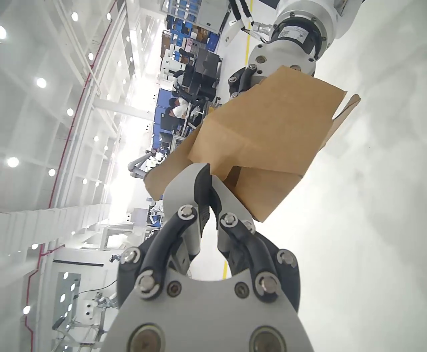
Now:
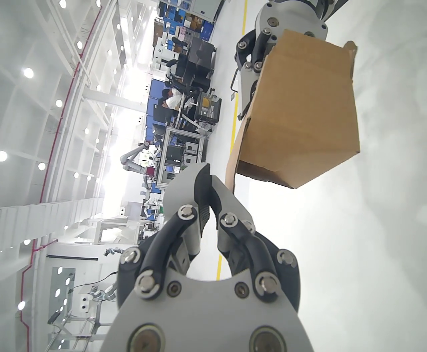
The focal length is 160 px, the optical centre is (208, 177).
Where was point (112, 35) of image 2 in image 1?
[122, 46]
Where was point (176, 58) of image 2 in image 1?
[183, 68]
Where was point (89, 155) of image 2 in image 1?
[98, 162]
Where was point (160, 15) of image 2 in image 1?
[167, 27]
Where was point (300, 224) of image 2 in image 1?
[304, 233]
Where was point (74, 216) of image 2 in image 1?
[81, 221]
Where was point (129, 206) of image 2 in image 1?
[135, 212]
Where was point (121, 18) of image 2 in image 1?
[131, 31]
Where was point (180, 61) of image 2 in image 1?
[187, 71]
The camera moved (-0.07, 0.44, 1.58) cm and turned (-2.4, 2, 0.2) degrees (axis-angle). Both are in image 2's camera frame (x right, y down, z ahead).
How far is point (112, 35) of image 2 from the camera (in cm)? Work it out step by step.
Same point in image 1: (122, 46)
Lens distortion: too large to triangulate
Estimated depth ≈ 754.3 cm
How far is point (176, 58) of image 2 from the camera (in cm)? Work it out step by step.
Same point in image 1: (183, 68)
Lens distortion: too large to triangulate
Estimated depth ≈ 390.3 cm
